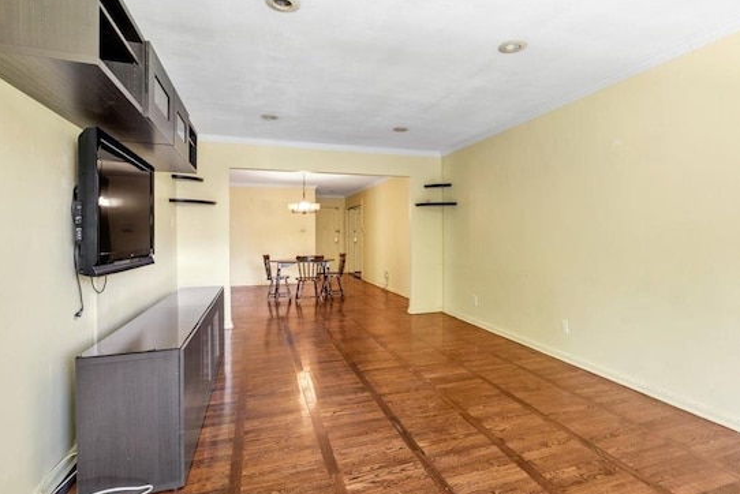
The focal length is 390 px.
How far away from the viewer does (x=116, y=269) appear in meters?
2.44

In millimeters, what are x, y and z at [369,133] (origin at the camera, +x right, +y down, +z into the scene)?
(0, -1437, 4914)

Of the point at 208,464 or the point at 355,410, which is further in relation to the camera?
the point at 355,410

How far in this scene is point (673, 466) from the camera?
2056 mm

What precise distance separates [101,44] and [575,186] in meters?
3.59

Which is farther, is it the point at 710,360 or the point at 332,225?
the point at 332,225

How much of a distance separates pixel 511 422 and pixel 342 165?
3.99 meters

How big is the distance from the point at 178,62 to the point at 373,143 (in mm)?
2951

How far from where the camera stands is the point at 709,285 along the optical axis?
2.51 meters

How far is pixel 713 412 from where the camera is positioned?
8.19 ft

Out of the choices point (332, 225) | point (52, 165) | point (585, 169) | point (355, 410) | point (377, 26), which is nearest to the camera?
point (52, 165)

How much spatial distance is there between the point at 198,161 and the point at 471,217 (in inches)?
144

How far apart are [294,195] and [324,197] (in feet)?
5.27

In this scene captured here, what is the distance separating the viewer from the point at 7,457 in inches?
66.2

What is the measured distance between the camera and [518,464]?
6.94 ft

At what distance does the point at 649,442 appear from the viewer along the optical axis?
2.29 meters

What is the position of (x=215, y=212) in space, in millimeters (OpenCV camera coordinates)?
(-1999, -459, 5195)

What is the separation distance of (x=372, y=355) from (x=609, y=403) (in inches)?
83.7

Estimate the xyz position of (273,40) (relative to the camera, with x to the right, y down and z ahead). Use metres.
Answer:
(-0.63, -1.36, 2.59)

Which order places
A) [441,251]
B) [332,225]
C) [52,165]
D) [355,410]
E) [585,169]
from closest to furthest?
[52,165], [355,410], [585,169], [441,251], [332,225]

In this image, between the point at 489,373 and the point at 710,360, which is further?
the point at 489,373

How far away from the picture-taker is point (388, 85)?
334cm

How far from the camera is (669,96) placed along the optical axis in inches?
107
